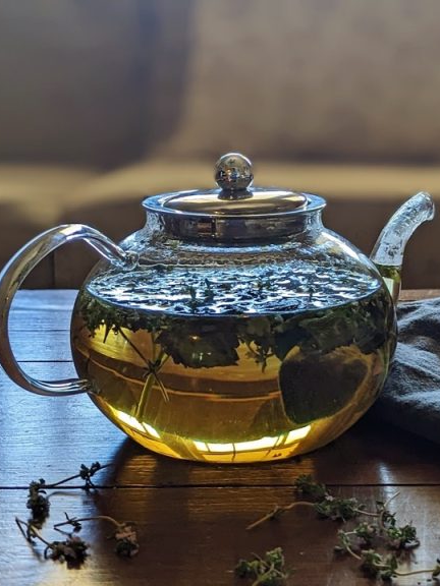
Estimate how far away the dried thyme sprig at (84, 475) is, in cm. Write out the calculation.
Edges: (29, 514), (106, 465)
Real size ~ 5.0 cm
Size in the image = sqrt((106 - 29)**2 + (514 - 465)**2) = 91 px
Focal length ~ 1080 px
Distance from the camera = focal length * real size / size in the image = 1080 * 5.0 / 91 = 59.3 cm
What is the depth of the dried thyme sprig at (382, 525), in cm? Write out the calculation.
Edges: (335, 546), (420, 542)
Real size ~ 4.3 cm
Size in the image = sqrt((420 - 335)**2 + (546 - 542)**2) = 85 px
Distance from the camera = focal length * real size / size in the image = 1080 * 4.3 / 85 = 54.6 cm
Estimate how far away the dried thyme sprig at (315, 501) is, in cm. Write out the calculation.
Edges: (248, 525), (379, 516)
Real size ~ 7.1 cm
Size in the image = sqrt((379 - 248)**2 + (525 - 516)**2) = 131 px
Distance from the camera = focal length * real size / size in the image = 1080 * 7.1 / 131 = 58.5 cm
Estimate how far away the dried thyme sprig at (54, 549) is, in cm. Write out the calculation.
Edges: (16, 526), (89, 548)
Real size ~ 3.7 cm
Size in the image = sqrt((89 - 16)**2 + (548 - 526)**2) = 76 px
Distance from the camera = focal length * real size / size in the image = 1080 * 3.7 / 76 = 52.6 cm
